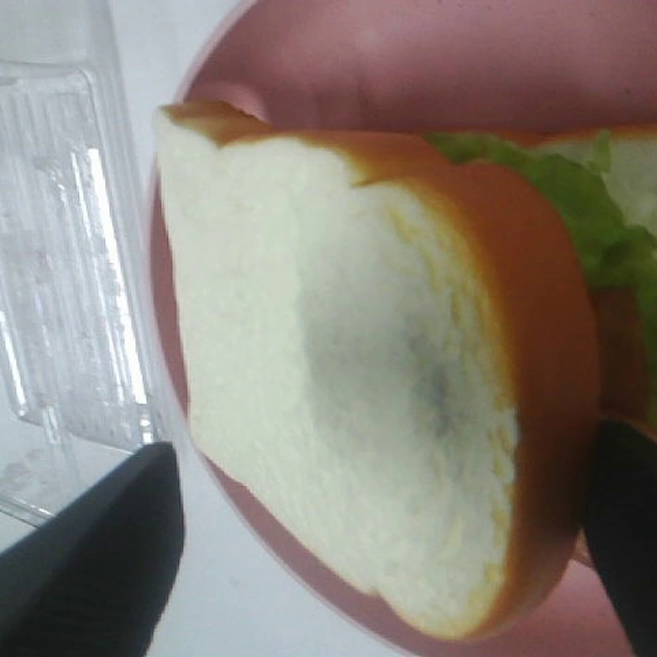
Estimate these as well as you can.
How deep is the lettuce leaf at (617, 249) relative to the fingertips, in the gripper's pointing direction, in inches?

The lettuce leaf at (617, 249) is 1.5 in ahead.

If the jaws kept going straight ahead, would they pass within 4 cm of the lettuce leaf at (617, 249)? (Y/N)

N

